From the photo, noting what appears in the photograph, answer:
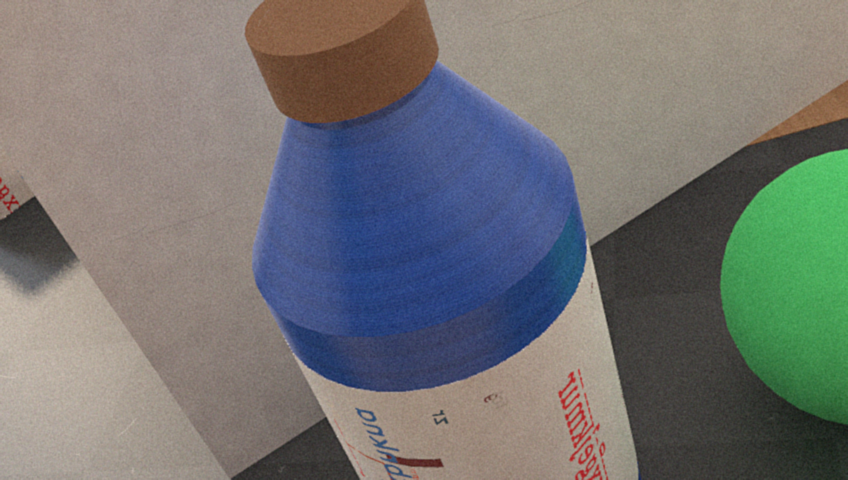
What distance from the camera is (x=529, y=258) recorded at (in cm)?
16.9

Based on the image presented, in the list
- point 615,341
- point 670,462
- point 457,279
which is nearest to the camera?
point 457,279

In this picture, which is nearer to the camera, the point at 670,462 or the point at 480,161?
the point at 480,161

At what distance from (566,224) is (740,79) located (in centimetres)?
17.2

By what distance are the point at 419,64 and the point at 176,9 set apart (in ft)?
0.269

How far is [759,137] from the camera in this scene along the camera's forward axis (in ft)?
1.113

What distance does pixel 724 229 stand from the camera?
1.023 feet

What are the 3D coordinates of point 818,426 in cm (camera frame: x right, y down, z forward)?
(10.1, 4.8, 25.1)

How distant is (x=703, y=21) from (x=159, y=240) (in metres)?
0.175

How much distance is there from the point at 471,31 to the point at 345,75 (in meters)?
0.113

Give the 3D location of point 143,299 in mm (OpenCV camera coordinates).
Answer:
(-71, 15, 247)

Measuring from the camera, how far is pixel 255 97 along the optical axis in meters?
0.237

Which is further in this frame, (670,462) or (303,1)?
(670,462)

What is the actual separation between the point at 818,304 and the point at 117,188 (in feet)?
0.525

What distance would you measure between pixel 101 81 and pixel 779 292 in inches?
6.18

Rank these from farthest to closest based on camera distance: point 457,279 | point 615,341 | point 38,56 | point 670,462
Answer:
point 615,341 → point 670,462 → point 38,56 → point 457,279

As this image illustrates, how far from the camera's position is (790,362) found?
0.221 meters

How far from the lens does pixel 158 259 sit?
0.801 feet

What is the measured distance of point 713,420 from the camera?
261 millimetres

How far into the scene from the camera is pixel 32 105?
0.693ft

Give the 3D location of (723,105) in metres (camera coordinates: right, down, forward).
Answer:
(0.098, -0.044, 0.323)

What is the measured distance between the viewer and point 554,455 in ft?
0.644
